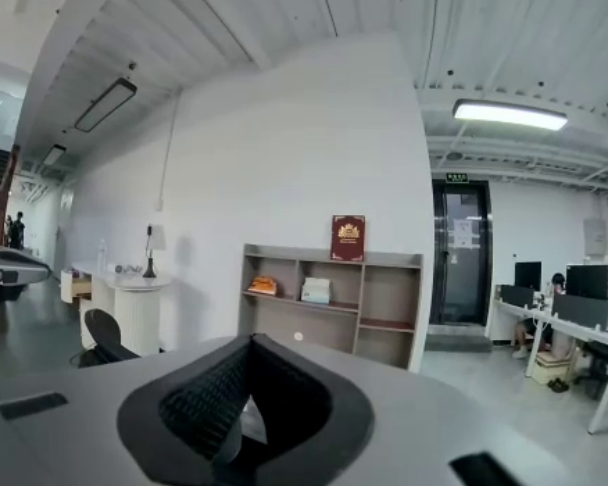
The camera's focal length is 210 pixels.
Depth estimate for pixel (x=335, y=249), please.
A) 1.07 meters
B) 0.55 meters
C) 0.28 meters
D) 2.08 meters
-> A
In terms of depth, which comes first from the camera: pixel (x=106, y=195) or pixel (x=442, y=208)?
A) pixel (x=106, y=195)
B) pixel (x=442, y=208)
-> A
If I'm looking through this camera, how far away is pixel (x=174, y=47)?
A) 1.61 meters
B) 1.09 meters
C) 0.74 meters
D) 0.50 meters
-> B
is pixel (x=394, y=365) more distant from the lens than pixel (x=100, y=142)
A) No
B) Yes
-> A
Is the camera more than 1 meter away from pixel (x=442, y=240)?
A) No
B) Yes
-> B
